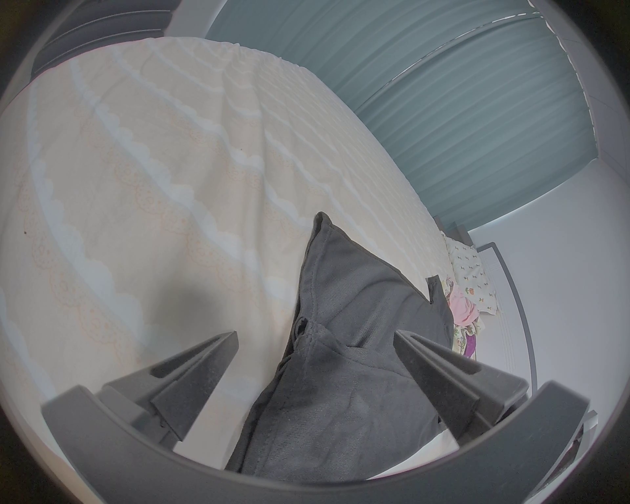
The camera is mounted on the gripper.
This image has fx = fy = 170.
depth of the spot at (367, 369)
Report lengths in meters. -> 0.146 meters
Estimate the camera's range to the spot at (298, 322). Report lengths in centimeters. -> 12.4 centimeters
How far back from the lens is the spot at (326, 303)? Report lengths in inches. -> 6.0 inches
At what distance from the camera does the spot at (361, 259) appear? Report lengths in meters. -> 0.216 meters
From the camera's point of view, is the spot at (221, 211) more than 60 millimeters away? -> Yes
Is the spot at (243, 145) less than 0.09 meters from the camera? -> No
